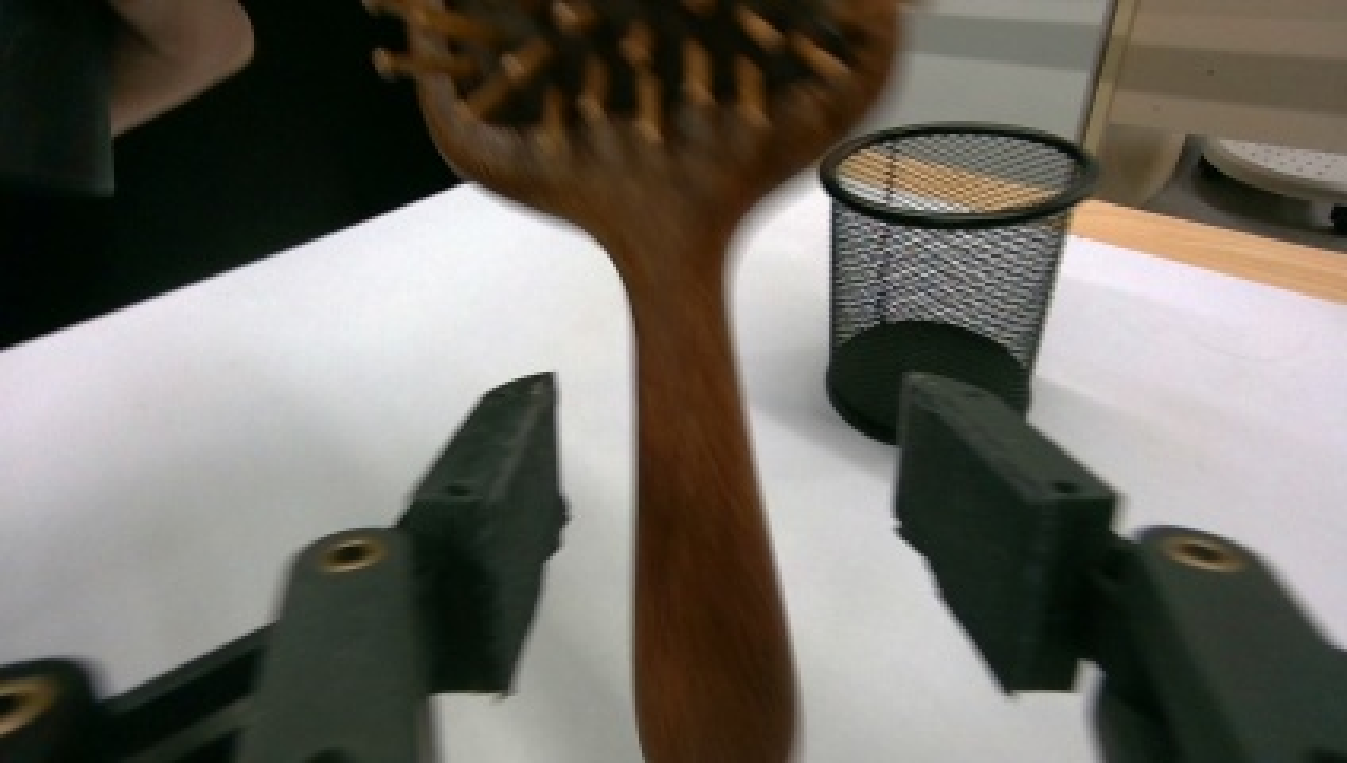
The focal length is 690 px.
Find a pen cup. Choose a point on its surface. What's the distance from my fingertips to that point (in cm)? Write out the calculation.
Where the fingertips would meet: at (726, 421), depth ≈ 11.2 cm
Pen cup: at (951, 271), depth ≈ 22.2 cm
Forward = object depth − fingertip depth = 22.2 − 11.2 = 11.0 cm
Right of the fingertips ≈ 8.1 cm
Down from the fingertips ≈ -4.2 cm
Straight-line distance = √(forward² + right² + down²) = √(11.0² + 8.1² + (-4.2)²) = 14.3 cm
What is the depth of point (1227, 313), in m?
0.31
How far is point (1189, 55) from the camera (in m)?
1.14
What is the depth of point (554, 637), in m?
0.22
